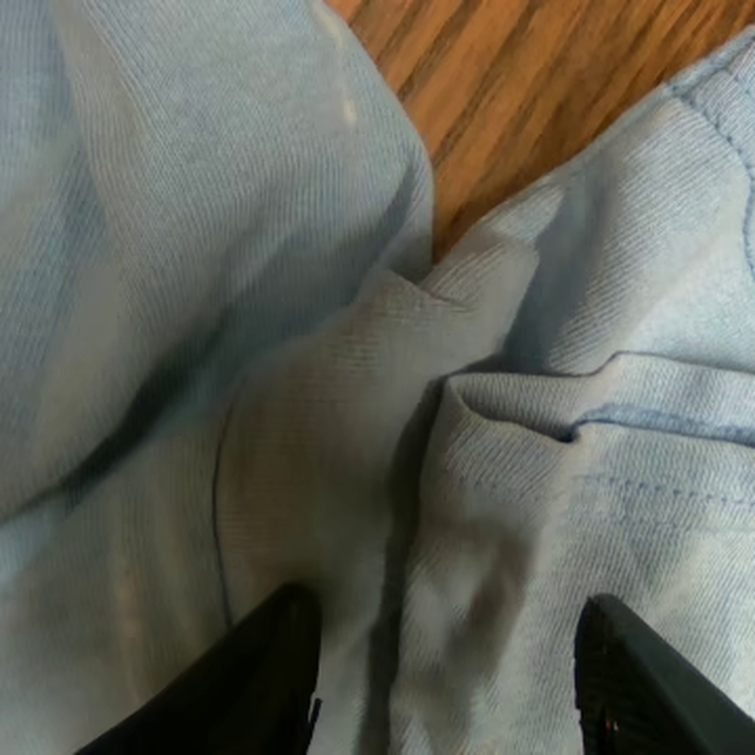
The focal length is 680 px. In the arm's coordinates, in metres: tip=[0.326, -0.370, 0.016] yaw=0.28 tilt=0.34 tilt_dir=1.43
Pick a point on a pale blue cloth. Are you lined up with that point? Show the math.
Pale blue cloth: at (118, 303)
Going straight down, the gripper lands at: (442, 599)
Gap right in the picture ≈ -0.044 m
Gap up in the picture ≈ 0.044 m
Picture right, in the arm's axes = (cos(yaw), sin(yaw)) = (cos(0.28), sin(0.28)) = (0.961, 0.276)
Picture up, in the arm's axes = (-sin(yaw), cos(yaw)) = (-0.276, 0.961)
Move = gap right × picture right + gap up × picture up = -0.044 × (0.961, 0.276) + 0.044 × (-0.276, 0.961) = (-0.054, 0.030) m
New position = tip + move = (0.326, -0.370) + (-0.054, 0.030) = (0.272, -0.340) m
Distance to move = √((-0.054)² + 0.030²) = 0.062 m
Lined up (within 0.02 m)? 0.062 ≥ 0.02, so no
